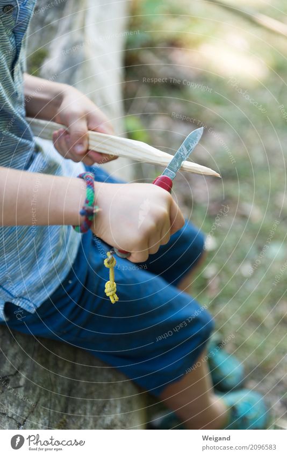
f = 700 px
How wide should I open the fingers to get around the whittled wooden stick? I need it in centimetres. 1.7 centimeters wide.
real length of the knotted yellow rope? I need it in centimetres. Maybe 4.7 centimeters.
